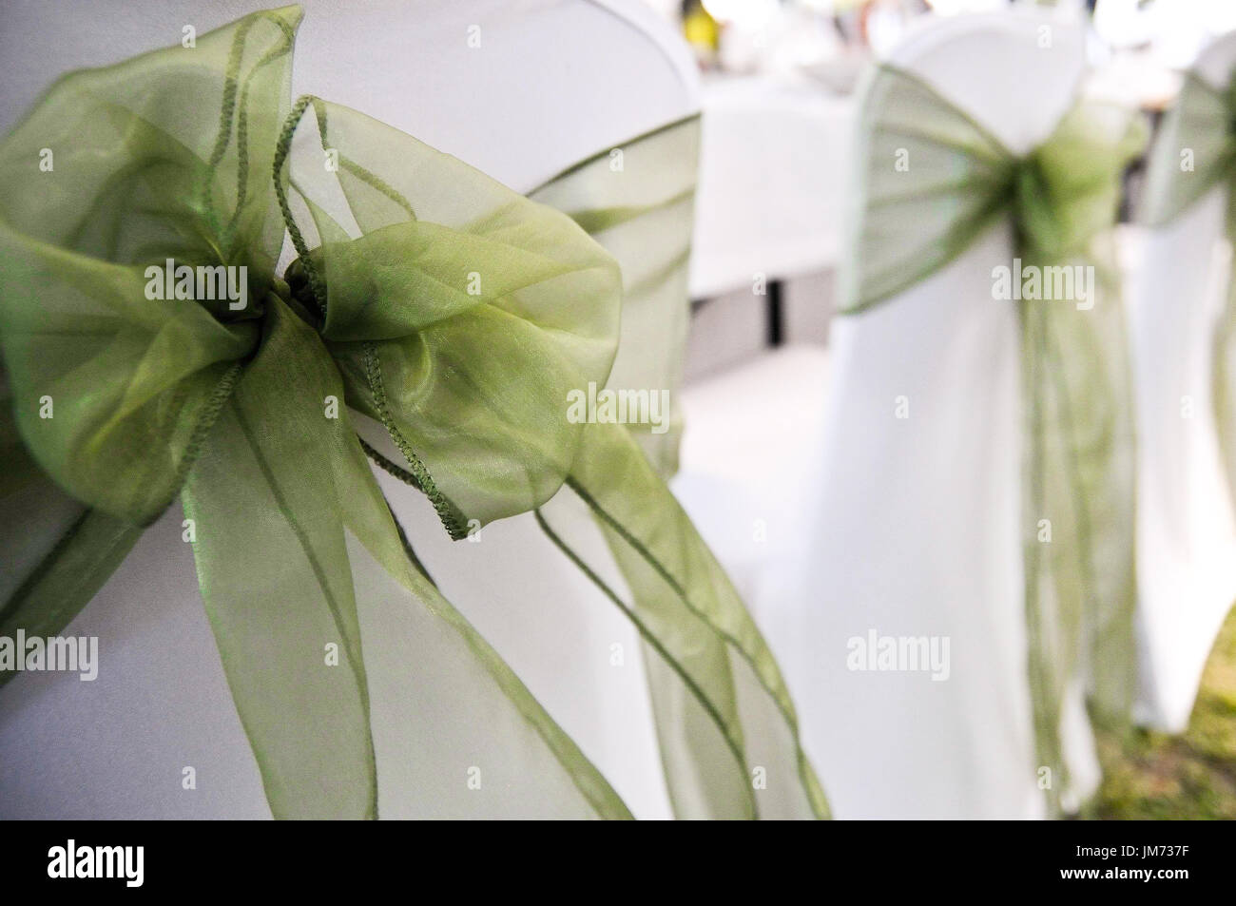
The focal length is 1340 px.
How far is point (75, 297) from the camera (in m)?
0.77
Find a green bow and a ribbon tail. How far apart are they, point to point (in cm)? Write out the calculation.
Green bow: pixel (1061, 349), depth: about 147.6 cm
Ribbon tail: pixel (1075, 515), depth: about 155.7 cm
Difference across the image: about 19.2 cm
Depth difference = 155.7 - 147.6 = 8.1 cm
Total distance = sqrt(difference across the image^2 + depth difference^2) = sqrt(19.2^2 + 8.1^2) = 20.8 cm
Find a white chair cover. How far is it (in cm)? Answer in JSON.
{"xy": [932, 496], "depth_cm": 143.0}
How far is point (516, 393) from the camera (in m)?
0.85
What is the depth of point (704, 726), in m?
1.00
